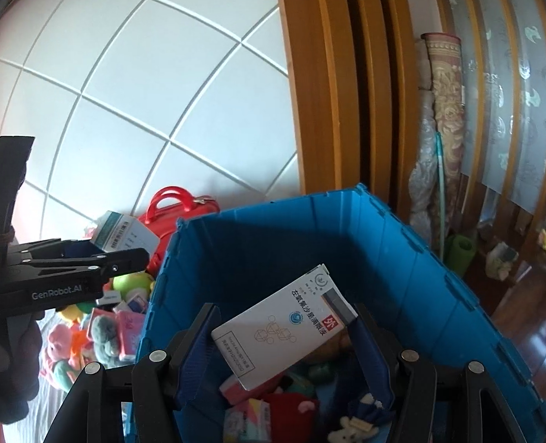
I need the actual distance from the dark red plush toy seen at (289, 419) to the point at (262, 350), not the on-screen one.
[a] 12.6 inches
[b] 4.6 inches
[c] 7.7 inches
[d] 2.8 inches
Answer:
a
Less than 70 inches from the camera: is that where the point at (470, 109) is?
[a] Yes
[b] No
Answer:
a
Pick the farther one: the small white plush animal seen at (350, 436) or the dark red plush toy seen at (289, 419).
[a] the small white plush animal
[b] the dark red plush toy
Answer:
b
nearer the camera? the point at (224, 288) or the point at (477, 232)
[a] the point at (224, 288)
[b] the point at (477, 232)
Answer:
a
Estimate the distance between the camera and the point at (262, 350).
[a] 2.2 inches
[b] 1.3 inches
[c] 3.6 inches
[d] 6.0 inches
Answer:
c
